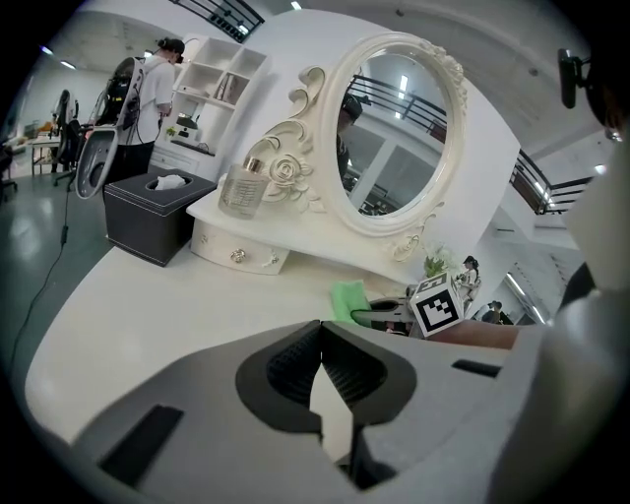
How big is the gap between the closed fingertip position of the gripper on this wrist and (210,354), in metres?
0.082

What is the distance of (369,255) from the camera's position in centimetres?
50.3

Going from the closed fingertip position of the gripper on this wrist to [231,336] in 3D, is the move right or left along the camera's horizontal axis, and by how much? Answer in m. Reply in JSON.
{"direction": "left", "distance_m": 0.115}

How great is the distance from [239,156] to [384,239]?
1603 mm

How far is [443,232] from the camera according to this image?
1.789ft

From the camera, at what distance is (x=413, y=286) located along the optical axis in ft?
0.799

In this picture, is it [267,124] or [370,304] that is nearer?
[370,304]

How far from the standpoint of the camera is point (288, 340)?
7.4cm

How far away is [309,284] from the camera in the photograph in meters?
0.333

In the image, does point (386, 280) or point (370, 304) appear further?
point (386, 280)

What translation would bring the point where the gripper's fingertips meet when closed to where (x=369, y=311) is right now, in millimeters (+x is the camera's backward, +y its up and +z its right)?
(-153, -67, 93)

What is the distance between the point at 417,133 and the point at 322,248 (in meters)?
3.406

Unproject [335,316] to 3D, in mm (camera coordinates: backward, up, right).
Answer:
(-285, -138, 37)

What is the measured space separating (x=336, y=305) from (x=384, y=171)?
3.196m

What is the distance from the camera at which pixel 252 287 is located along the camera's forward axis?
24.0cm

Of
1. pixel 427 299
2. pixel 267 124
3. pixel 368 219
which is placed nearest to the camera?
pixel 427 299

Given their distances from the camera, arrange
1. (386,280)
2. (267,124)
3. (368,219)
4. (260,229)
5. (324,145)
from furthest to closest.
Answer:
(267,124)
(386,280)
(368,219)
(324,145)
(260,229)

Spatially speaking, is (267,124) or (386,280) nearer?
(386,280)

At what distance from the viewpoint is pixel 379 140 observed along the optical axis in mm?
2416

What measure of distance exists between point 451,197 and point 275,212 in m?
0.667

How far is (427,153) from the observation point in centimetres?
214.0

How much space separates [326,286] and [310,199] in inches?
8.61

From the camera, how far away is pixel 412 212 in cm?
46.5

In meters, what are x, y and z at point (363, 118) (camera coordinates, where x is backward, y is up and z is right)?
(-2.326, 2.608, 0.929)

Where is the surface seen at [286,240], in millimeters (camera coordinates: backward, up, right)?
(-251, 14, -52)

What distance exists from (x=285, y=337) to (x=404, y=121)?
3.659m

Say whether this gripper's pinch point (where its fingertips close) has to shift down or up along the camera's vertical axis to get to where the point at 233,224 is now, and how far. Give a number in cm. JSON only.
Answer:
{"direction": "up", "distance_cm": 9.0}
